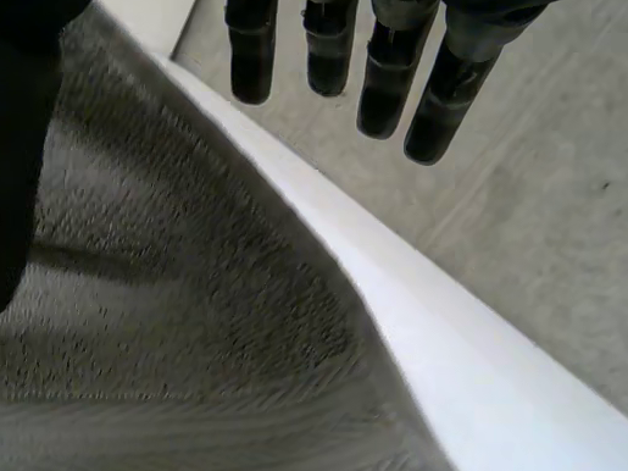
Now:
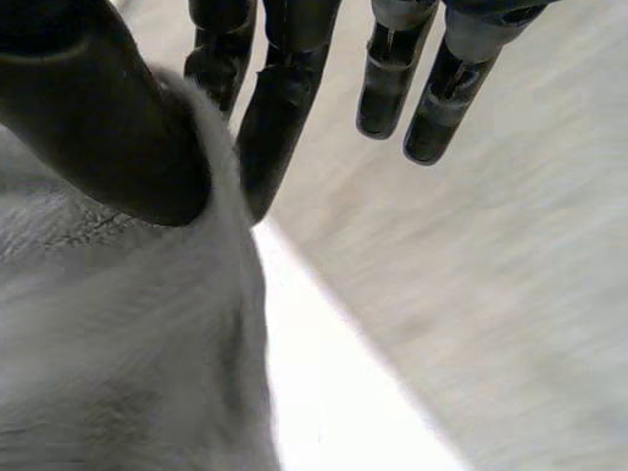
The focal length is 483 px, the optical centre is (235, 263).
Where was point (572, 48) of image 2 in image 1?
out of view
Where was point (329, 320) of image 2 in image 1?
[521, 334]
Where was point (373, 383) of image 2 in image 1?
[616, 416]
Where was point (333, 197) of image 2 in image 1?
[495, 174]
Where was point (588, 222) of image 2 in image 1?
out of view
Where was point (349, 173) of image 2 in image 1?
[514, 140]
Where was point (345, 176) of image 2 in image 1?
[509, 145]
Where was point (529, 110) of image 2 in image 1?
out of view
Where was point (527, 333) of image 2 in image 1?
out of view
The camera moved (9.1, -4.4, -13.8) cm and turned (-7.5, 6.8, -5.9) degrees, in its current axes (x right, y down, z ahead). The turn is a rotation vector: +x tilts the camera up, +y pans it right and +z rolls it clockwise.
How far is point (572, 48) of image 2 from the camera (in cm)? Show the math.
Same point in image 1: out of view, so can't triangulate
Depth: about 49.3 cm
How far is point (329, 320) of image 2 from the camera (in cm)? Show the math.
Same point in image 1: (521, 334)
Lens distortion: small
With the camera's turn undone = (521, 334) rotated by (7.5, -6.8, 5.9) degrees = (440, 292)
Shift in x = 440 - 329 = 111 px
Pixels from centre = 440 - 235 = 205 px
Depth = (focal length * move right - pixels from centre * move ahead) / shift = (483 * 9.1 - 205 * (-13.8)) / 111 = (4395.3 - (-2829)) / 111 = 7224.3 / 111 = 65.1 cm
